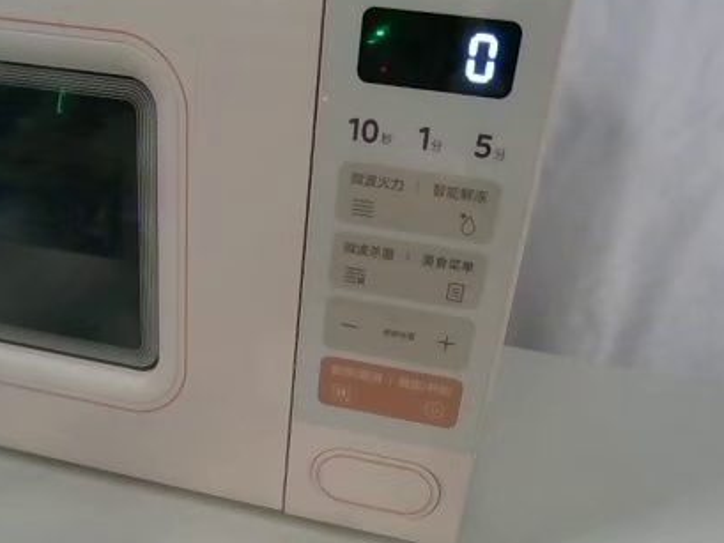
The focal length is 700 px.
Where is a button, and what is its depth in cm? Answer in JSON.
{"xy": [360, 478], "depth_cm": 31.0}
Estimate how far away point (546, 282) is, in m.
0.61
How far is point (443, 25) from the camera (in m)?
0.23
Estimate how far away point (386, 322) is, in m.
0.28
